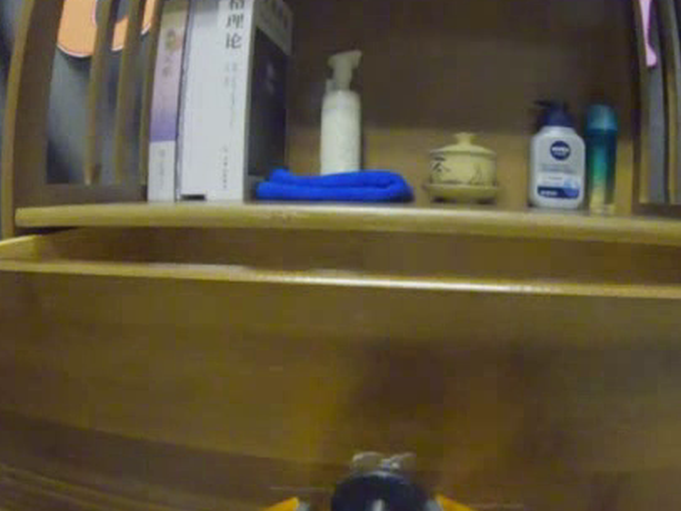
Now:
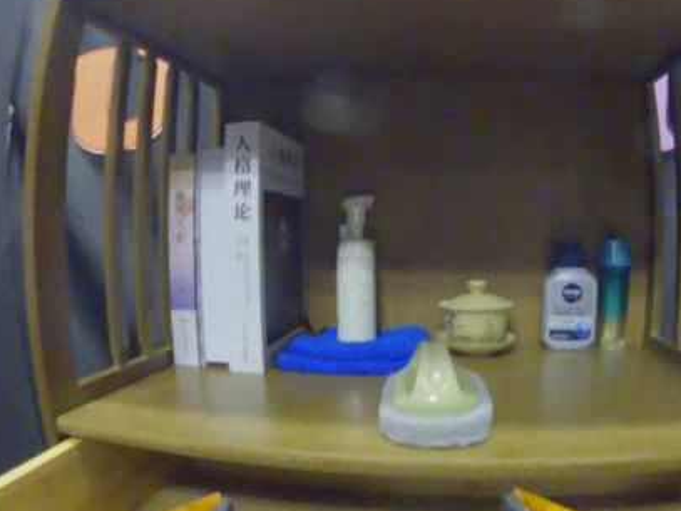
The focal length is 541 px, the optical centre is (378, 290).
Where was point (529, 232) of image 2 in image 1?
[514, 106]
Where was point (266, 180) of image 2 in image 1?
[259, 20]
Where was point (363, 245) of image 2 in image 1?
[349, 96]
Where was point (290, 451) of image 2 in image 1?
[274, 213]
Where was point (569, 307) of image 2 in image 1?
[557, 164]
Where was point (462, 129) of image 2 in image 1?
[449, 1]
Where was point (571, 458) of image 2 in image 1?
[580, 222]
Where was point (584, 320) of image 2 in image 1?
[573, 179]
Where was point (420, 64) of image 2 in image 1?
out of view
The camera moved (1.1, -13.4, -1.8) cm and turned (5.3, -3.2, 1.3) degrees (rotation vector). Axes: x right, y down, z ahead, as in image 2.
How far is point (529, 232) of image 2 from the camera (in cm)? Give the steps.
Match in image 1: (514, 106)
Lens distortion: too large to triangulate
Depth by eye ≈ 61.6 cm
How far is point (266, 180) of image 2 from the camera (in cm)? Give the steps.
Match in image 1: (259, 20)
Lens distortion: too large to triangulate
Depth by eye ≈ 51.0 cm
